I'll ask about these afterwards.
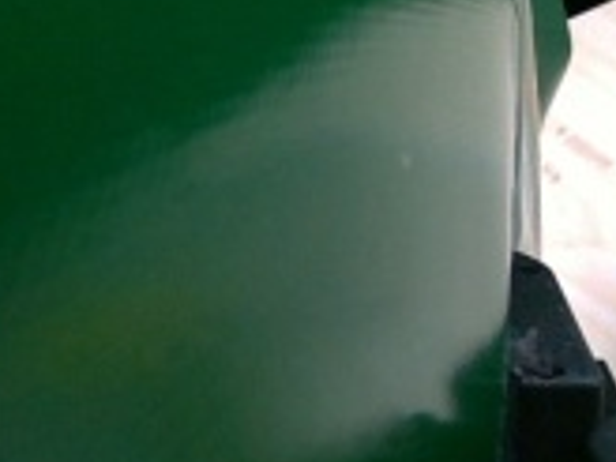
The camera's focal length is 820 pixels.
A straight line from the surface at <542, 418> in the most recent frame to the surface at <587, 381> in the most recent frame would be 0.5cm long.
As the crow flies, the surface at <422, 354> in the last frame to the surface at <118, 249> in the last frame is 2.9cm.
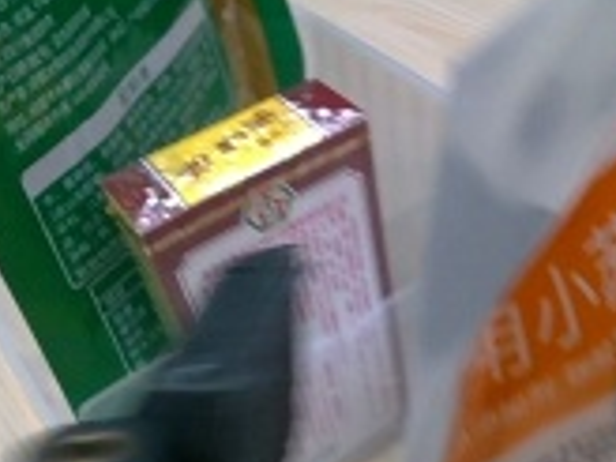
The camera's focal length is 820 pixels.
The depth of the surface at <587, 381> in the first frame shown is 7.3cm.
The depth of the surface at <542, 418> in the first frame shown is 7.4cm.
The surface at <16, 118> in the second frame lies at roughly 17.9cm from the camera.
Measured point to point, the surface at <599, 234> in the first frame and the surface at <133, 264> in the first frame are 34.5cm apart.
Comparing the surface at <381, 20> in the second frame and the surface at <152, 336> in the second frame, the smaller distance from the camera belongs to the surface at <152, 336> in the second frame.
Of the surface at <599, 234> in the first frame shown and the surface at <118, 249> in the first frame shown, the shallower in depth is the surface at <118, 249> in the first frame shown.
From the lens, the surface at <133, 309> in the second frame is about 21.4cm away.
